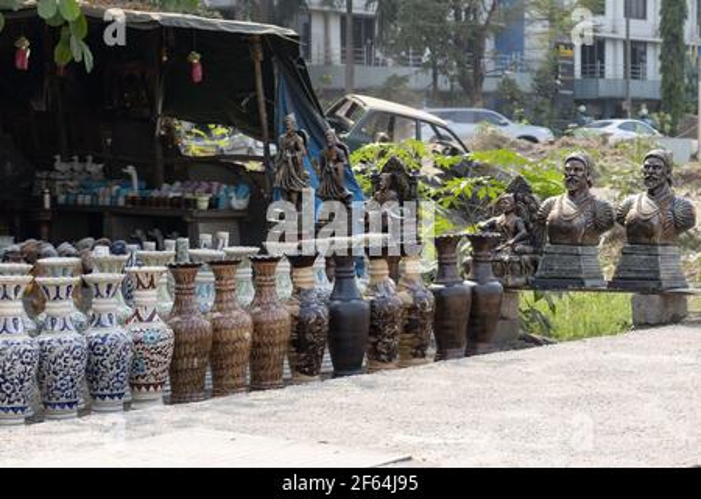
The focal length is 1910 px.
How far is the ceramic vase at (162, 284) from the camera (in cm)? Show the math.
Endpoints: (165, 250), (165, 319)
Real span ≈ 36.9 cm
Apparent span = 319 − 250 = 69 px
Depth = focal length × real span ÷ apparent span = 1910 × 36.9 ÷ 69 = 1021.4 cm
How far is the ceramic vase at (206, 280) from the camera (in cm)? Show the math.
Endpoints: (196, 248), (207, 313)
Real span ≈ 35.9 cm
Apparent span = √((207 − 196)² + (313 − 248)²) = 66 px
Depth = focal length × real span ÷ apparent span = 1910 × 35.9 ÷ 66 = 1038.9 cm
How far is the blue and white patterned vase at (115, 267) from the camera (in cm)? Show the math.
Endpoints: (118, 254), (122, 323)
Real span ≈ 36.6 cm
Apparent span = √((122 − 118)² + (323 − 254)²) = 69 px
Depth = focal length × real span ÷ apparent span = 1910 × 36.6 ÷ 69 = 1013.1 cm
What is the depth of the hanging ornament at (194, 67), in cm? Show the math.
Endpoints: (193, 51), (197, 83)
Real span ≈ 29.0 cm
Apparent span = √((197 − 193)² + (83 − 51)²) = 32 px
Depth = focal length × real span ÷ apparent span = 1910 × 29.0 ÷ 32 = 1730.9 cm
